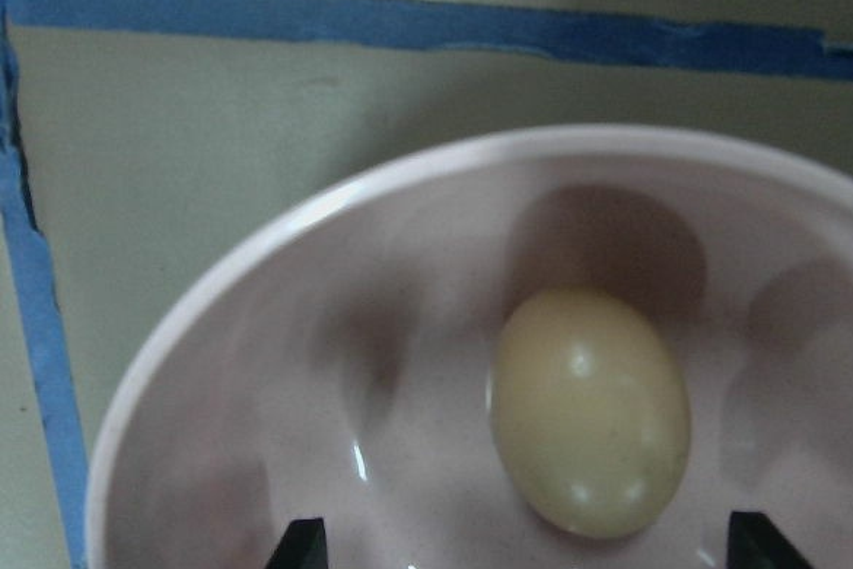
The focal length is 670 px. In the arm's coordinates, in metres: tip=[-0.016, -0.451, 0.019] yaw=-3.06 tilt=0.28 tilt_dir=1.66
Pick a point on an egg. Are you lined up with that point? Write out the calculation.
Egg: pixel (588, 410)
Spot straight below the gripper: (518, 497)
Gap right in the picture ≈ 0.011 m
Gap up in the picture ≈ 0.041 m
Picture right, in the arm's axes = (cos(yaw), sin(yaw)) = (cos(-3.06), sin(-3.06)) = (-0.997, -0.082)
Picture up, in the arm's axes = (-sin(yaw), cos(yaw)) = (0.082, -0.997)
Move = gap right * picture right + gap up * picture up = 0.011 * (-0.997, -0.082) + 0.041 * (0.082, -0.997) = (-0.008, -0.042) m
New position = tip + move = (-0.016, -0.451) + (-0.008, -0.042) = (-0.024, -0.493) m
Distance to move = sqrt((-0.008)^2 + (-0.042)^2) = 0.043 m
Lined up (within 0.02 m)? 0.043 >= 0.02, so no
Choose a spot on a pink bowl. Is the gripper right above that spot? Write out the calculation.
Pink bowl: pixel (188, 381)
Spot straight below the gripper: (518, 497)
Gap right in the picture ≈ -0.066 m
Gap up in the picture ≈ 0.050 m
Picture right, in the arm's axes = (cos(yaw), sin(yaw)) = (cos(-3.06), sin(-3.06)) = (-0.997, -0.082)
Picture up, in the arm's axes = (-sin(yaw), cos(yaw)) = (0.082, -0.997)
Move = gap right * picture right + gap up * picture up = -0.066 * (-0.997, -0.082) + 0.050 * (0.082, -0.997) = (0.070, -0.044) m
New position = tip + move = (-0.016, -0.451) + (0.070, -0.044) = (0.054, -0.495) m
Distance to move = sqrt(0.070^2 + (-0.044)^2) = 0.083 m
Lined up (within 0.02 m)? 0.083 >= 0.02, so no
